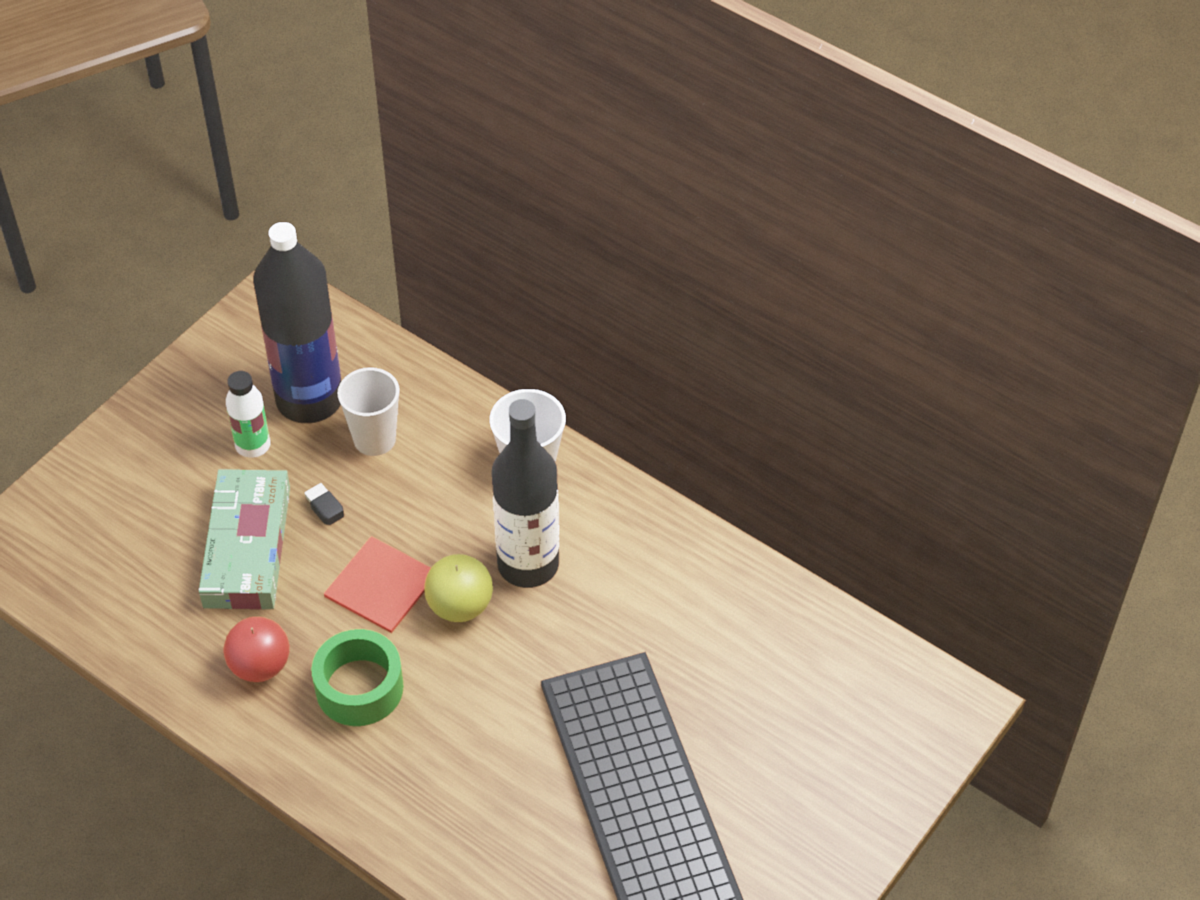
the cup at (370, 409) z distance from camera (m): 2.8
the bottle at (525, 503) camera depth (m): 2.5
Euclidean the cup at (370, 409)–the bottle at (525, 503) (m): 0.4
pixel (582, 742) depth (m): 2.5
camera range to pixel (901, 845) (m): 2.5
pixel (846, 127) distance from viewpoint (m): 2.5
